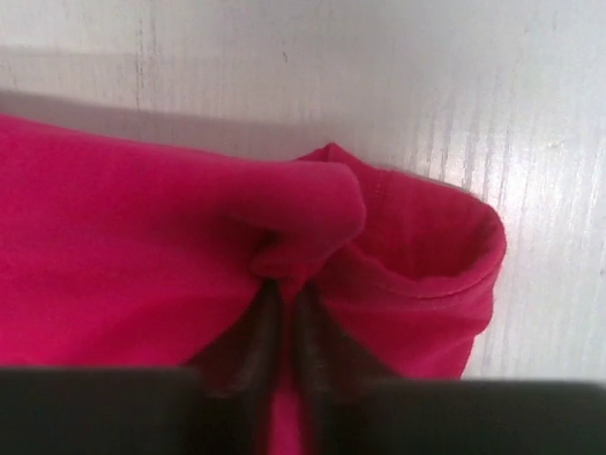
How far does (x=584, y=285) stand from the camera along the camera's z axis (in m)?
0.147

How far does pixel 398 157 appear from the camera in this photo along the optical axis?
14.6 centimetres

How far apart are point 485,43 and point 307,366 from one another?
0.111 meters

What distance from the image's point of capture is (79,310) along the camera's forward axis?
0.153 metres

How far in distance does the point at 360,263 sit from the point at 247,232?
36 millimetres

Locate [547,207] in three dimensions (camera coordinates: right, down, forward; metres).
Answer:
(0.078, -0.006, 0.143)

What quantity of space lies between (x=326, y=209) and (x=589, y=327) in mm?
101

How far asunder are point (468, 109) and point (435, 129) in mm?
11

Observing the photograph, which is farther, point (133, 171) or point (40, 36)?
point (40, 36)

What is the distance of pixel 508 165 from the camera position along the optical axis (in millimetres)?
142

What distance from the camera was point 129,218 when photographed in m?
0.136

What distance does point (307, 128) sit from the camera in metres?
0.148

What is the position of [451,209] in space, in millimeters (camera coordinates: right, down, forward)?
(47, -6, 142)

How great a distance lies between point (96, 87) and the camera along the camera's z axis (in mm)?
155

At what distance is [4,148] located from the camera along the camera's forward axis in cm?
13.4

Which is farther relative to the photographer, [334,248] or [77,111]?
[77,111]

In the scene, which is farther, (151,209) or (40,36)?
(40,36)
